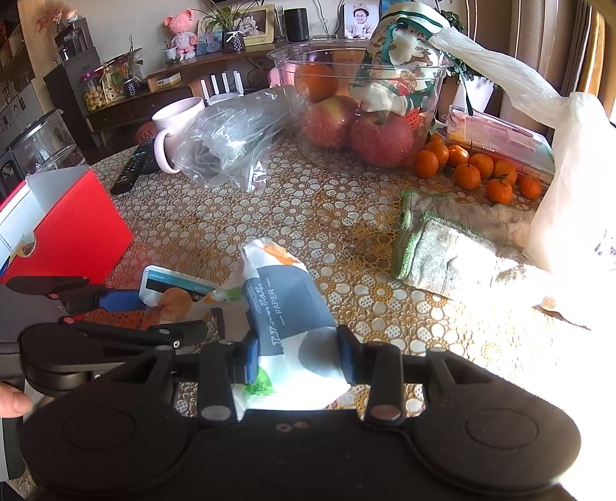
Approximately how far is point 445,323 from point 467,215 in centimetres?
13.7

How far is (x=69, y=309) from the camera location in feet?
0.504

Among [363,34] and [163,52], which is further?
[163,52]

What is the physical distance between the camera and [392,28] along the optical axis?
0.810 ft

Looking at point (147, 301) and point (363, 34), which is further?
point (363, 34)

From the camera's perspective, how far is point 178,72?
142.4 cm

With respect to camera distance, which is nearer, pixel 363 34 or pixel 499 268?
pixel 499 268

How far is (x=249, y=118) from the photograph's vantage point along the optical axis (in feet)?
1.058

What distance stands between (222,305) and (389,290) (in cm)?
14.3

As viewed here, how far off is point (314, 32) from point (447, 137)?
1.520m

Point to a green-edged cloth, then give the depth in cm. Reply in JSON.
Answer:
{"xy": [443, 247], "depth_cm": 24.1}

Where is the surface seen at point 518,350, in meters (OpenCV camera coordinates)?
(0.182, 0.073, 0.182)

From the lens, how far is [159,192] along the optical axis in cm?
37.0

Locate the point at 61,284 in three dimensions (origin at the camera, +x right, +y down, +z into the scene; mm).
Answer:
(-187, 17, 163)

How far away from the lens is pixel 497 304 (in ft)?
0.695

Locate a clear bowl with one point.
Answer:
(358, 100)

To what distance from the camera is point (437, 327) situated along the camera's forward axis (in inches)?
8.20

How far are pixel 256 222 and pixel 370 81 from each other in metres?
0.201

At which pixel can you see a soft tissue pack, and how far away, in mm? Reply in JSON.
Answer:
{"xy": [287, 308], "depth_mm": 134}

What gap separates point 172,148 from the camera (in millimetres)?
349
